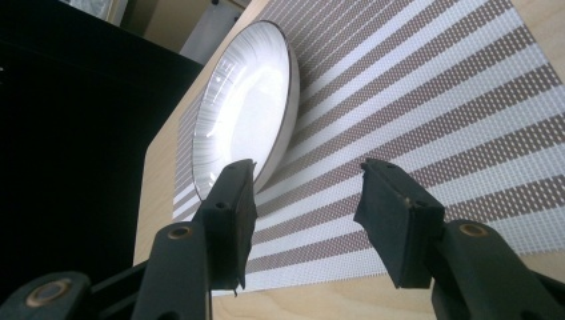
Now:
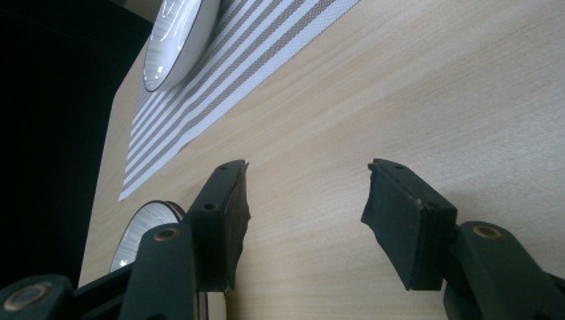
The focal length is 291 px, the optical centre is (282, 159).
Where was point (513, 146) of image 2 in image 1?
out of view
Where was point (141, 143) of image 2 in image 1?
hidden
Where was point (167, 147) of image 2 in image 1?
hidden
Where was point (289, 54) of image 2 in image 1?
hidden
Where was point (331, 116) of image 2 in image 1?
out of view
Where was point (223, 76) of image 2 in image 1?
[313, 216]
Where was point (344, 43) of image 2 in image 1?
out of view
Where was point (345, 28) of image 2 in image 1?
out of view
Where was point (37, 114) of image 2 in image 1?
[68, 152]
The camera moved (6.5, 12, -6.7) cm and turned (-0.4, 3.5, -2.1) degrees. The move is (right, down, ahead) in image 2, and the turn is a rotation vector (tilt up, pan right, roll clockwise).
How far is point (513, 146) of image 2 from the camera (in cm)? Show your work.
Match in image 1: out of view, so can't triangulate
Estimated depth ≈ 10.0 cm
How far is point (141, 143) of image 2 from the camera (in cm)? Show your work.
Match in image 1: hidden, so can't triangulate
Estimated depth ≈ 43.7 cm
